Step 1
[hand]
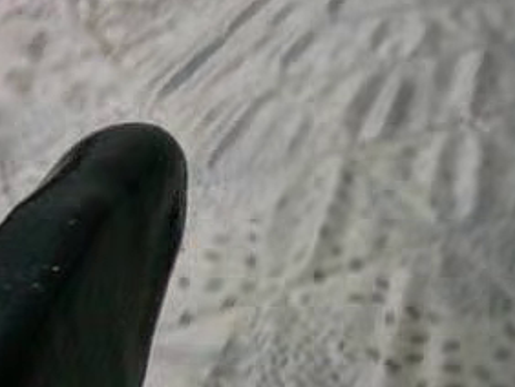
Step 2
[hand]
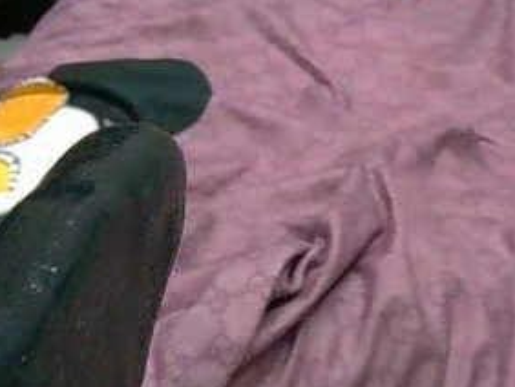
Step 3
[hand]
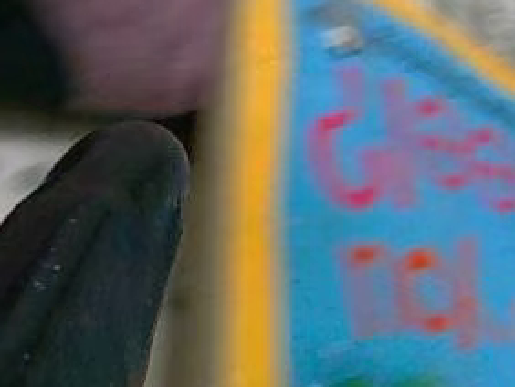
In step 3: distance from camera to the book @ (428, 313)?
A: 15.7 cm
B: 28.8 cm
A

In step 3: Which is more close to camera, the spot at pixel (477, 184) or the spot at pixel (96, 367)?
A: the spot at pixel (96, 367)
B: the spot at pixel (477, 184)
A

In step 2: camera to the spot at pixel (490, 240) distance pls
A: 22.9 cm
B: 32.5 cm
B

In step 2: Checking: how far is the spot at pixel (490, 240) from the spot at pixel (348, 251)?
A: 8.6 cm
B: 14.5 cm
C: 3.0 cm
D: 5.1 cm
A

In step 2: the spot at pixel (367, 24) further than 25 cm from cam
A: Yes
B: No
A

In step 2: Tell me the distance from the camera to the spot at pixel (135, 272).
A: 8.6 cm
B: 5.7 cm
A

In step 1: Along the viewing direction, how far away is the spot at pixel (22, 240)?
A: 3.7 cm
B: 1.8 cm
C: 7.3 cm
C

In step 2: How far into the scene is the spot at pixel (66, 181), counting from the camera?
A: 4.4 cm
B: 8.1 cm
B

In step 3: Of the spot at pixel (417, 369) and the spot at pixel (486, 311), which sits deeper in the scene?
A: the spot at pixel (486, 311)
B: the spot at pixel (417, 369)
A

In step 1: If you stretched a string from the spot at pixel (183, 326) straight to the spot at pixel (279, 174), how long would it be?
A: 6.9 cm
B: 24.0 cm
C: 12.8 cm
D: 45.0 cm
C

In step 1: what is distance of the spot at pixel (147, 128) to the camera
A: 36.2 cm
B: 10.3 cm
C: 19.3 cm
B

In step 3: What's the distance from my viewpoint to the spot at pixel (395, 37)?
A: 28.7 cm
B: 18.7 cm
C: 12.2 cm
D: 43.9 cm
B

